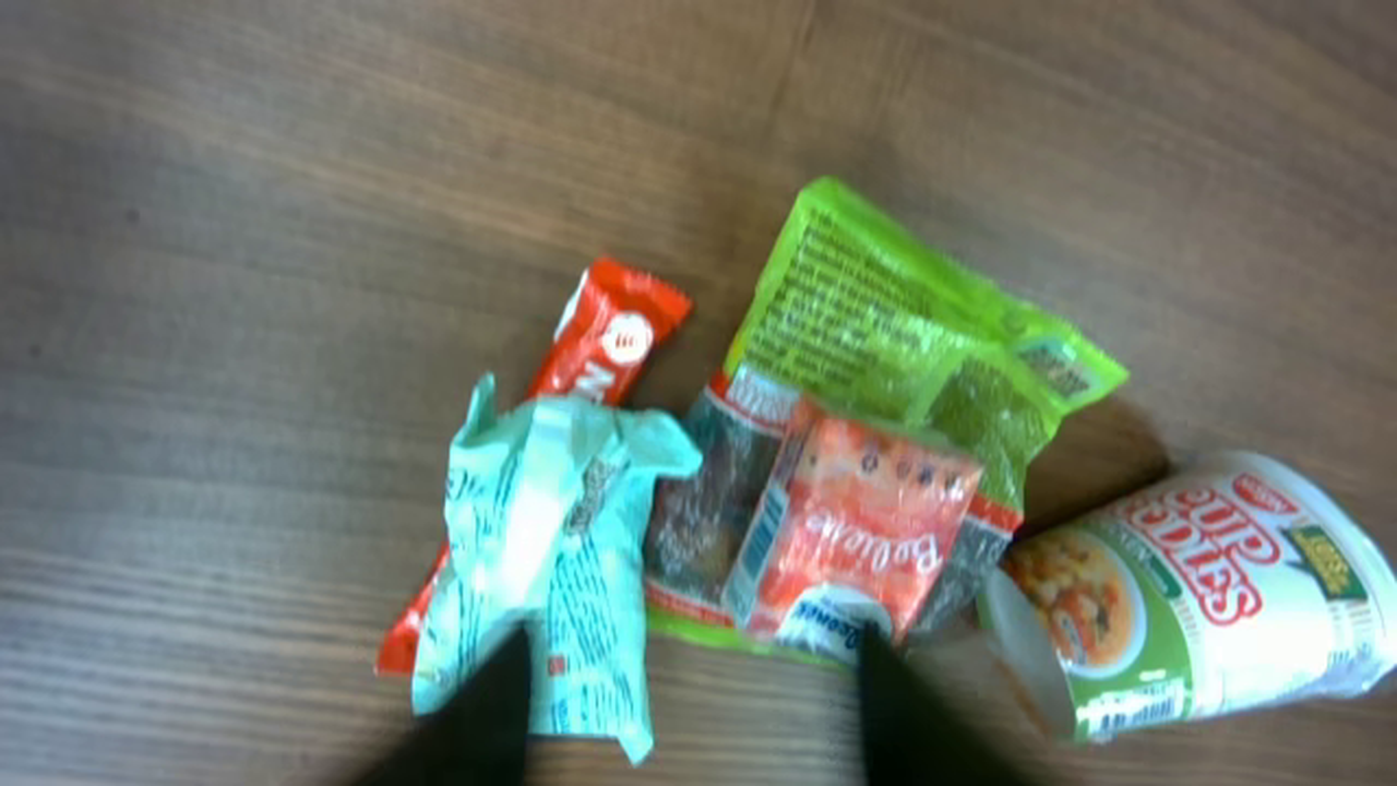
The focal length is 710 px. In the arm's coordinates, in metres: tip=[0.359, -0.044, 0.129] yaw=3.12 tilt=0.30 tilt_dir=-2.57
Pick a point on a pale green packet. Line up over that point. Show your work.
Pale green packet: pixel (885, 330)
Spot straight below the gripper: (599, 402)
Offset right in the picture ~ 0.085 m
Offset up in the picture ~ 0.018 m
Picture right, in the arm's axes = (cos(yaw), sin(yaw)) = (cos(3.12), sin(3.12)) = (-1.000, 0.022)
Picture up, in the arm's axes = (-sin(yaw), cos(yaw)) = (-0.022, -1.000)
Move = offset right * picture right + offset up * picture up = 0.085 * (-1.000, 0.022) + 0.018 * (-0.022, -1.000) = (-0.085, -0.016) m
Goal = tip + move = (0.359, -0.044) + (-0.085, -0.016) = (0.274, -0.060) m
Distance to move = sqrt((-0.085)**2 + (-0.016)**2) = 0.086 m
Lined up to begin with (within 0.02 m)? 0.086 >= 0.02, so no
